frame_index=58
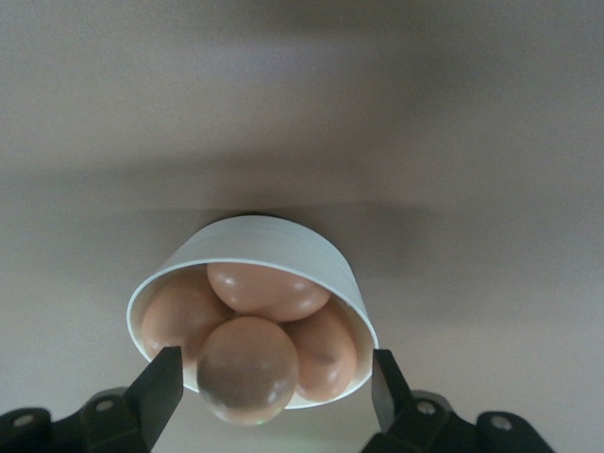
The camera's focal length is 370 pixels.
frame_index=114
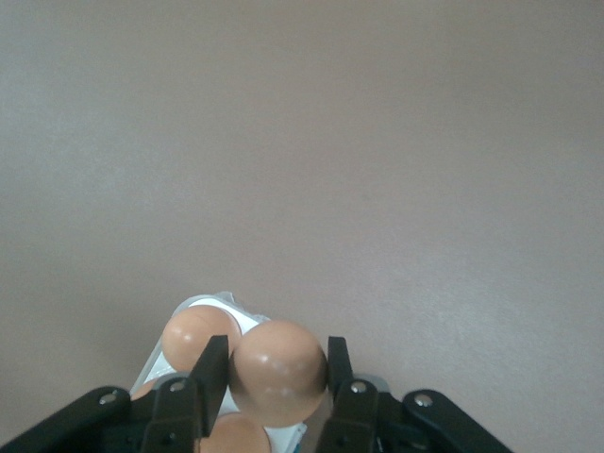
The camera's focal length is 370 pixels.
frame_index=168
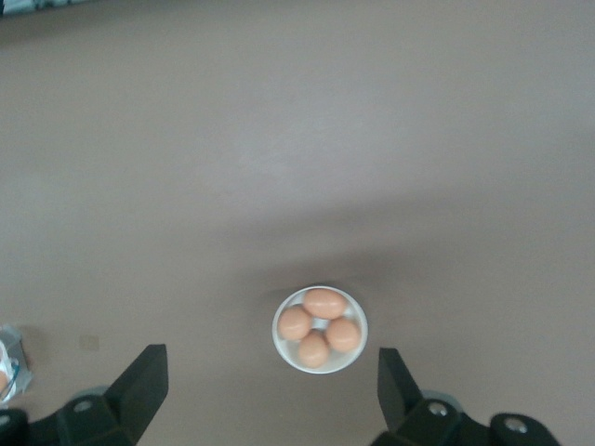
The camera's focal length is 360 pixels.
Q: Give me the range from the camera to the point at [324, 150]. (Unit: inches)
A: The camera sees the point at [324, 150] at a depth of 19.0 in.
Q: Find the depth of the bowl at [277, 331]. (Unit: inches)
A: The image puts the bowl at [277, 331] at a depth of 18.6 in.
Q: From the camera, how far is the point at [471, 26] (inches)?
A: The point at [471, 26] has a depth from the camera of 18.0 in.
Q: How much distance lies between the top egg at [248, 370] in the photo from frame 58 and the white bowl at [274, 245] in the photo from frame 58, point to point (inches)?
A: The real-world distance between the top egg at [248, 370] in the photo from frame 58 and the white bowl at [274, 245] in the photo from frame 58 is approximately 2.0 in.
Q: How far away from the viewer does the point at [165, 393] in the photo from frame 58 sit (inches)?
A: The point at [165, 393] in the photo from frame 58 sits 5.2 in from the camera.
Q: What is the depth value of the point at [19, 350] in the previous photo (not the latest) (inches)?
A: The point at [19, 350] in the previous photo (not the latest) is at a depth of 10.9 in.
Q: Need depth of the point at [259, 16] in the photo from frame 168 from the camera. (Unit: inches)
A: The depth of the point at [259, 16] in the photo from frame 168 is 18.3 in.
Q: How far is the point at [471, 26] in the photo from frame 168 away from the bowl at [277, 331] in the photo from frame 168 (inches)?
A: The 3D distance between the point at [471, 26] in the photo from frame 168 and the bowl at [277, 331] in the photo from frame 168 comes to 18.4 in.
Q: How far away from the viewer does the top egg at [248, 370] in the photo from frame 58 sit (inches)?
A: From where the picture was taken, the top egg at [248, 370] in the photo from frame 58 is about 5.5 in away.
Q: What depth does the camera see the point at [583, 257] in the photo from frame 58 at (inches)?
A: The camera is separated from the point at [583, 257] in the photo from frame 58 by 7.2 in.
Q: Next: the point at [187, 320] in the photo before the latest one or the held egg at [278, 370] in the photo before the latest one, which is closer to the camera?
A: Looking at the point at [187, 320] in the photo before the latest one and the held egg at [278, 370] in the photo before the latest one, what sits nearer the lens is the held egg at [278, 370] in the photo before the latest one.
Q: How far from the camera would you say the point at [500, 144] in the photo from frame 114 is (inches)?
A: The point at [500, 144] in the photo from frame 114 sits 10.6 in from the camera.
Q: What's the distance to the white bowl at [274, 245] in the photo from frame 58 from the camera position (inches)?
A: The image puts the white bowl at [274, 245] in the photo from frame 58 at a depth of 6.0 in.
